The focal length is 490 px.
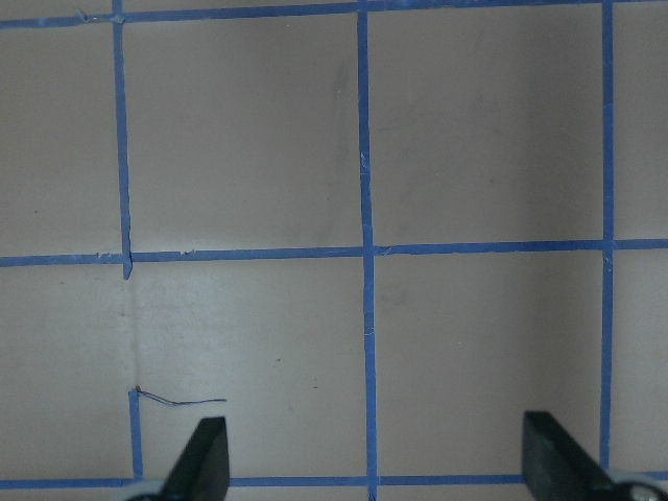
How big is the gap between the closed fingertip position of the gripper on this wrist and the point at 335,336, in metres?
0.34

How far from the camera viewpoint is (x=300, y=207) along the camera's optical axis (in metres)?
0.49

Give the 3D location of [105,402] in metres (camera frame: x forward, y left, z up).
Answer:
(0.510, 0.242, -0.160)

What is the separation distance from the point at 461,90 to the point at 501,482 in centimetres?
40.3

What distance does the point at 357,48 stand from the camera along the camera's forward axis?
478mm

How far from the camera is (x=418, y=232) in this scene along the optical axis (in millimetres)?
489

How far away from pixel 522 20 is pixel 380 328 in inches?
13.14

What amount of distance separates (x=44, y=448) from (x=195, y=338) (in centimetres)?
20.6

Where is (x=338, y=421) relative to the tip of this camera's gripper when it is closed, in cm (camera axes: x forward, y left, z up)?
(34.4, 0.9, -11.9)

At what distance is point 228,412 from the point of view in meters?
0.51

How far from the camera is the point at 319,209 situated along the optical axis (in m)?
0.49

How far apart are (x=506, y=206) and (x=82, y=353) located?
0.46 meters

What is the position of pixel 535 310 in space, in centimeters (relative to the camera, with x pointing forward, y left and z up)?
(49.0, -20.2, -6.1)

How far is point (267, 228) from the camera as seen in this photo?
493 millimetres

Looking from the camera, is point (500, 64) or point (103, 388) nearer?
point (500, 64)

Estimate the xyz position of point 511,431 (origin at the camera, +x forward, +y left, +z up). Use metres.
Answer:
(0.499, -0.181, -0.186)

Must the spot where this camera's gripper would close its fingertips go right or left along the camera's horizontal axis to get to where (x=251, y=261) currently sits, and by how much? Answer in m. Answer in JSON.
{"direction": "left", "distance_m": 0.099}

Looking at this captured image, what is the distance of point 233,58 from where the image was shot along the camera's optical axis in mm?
482

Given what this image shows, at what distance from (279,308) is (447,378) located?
0.19 meters

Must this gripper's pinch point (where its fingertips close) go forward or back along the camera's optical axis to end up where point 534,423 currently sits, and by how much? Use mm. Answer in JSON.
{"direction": "back", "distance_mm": 23}

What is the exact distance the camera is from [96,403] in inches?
20.09

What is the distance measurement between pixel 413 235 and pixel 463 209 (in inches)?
2.21

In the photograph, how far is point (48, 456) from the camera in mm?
516
